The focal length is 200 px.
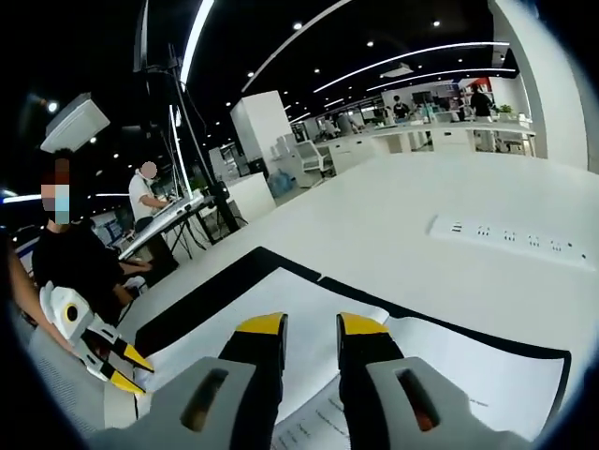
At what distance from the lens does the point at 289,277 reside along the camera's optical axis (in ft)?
0.84

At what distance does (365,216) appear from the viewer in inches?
13.60

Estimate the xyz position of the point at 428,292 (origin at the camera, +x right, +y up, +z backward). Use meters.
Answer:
(0.115, -0.061, -0.157)

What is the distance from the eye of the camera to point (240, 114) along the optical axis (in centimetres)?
398.0

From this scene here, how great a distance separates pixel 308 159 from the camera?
3.17m

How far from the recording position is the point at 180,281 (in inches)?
14.13

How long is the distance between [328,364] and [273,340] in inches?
2.95

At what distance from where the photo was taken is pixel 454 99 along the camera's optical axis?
2670 millimetres

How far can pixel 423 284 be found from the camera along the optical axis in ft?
0.55

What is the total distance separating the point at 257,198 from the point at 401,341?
6.513ft

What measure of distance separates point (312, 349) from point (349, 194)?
401mm

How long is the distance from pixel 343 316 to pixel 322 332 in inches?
2.48

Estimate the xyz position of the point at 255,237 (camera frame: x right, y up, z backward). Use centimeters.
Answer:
(-11.9, -1.9, -43.3)

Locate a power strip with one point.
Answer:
(506, 239)

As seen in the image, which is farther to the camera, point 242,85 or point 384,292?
point 242,85

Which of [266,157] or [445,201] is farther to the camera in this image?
[266,157]

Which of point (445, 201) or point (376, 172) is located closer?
point (445, 201)

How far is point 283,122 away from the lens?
418.7cm
